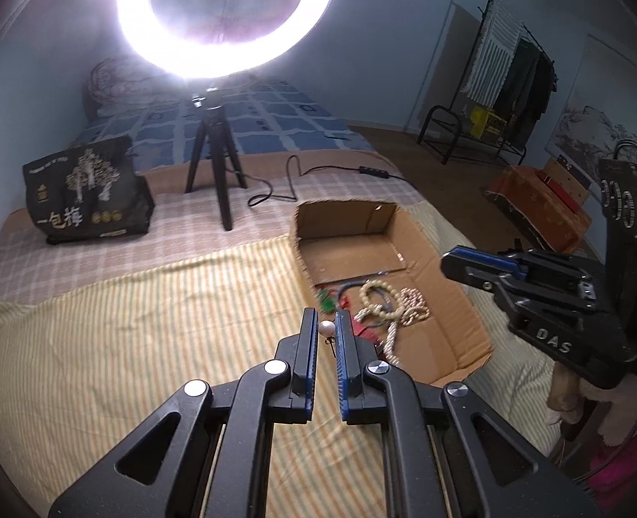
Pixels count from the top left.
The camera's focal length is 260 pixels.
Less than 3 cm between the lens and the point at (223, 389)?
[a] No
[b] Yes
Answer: a
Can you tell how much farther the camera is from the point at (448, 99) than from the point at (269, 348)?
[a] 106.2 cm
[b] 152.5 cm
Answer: b
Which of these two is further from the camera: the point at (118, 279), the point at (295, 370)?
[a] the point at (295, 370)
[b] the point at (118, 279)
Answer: b
